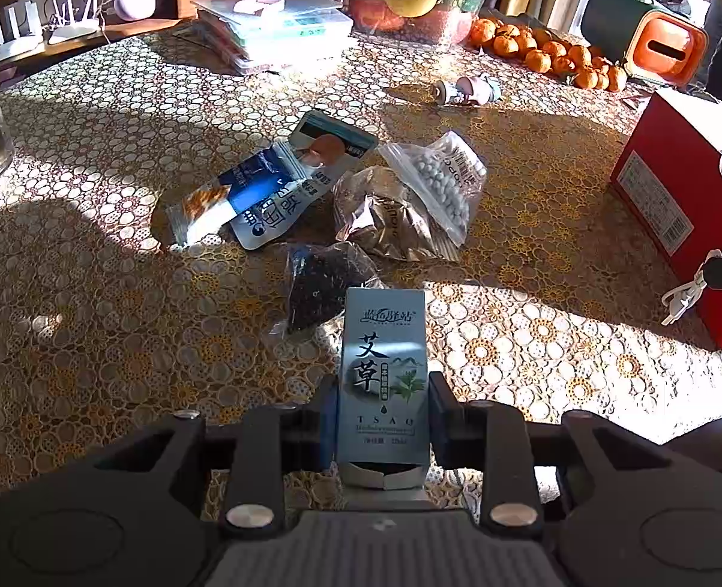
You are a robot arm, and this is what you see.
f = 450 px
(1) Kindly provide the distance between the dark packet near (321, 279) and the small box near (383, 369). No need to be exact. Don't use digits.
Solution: five inches
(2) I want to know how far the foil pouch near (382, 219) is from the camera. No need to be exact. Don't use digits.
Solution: eleven inches
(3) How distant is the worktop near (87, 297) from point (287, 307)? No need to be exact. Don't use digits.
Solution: five inches
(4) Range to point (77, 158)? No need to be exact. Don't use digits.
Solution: thirteen inches
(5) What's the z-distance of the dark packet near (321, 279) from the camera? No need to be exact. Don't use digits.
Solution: ten inches
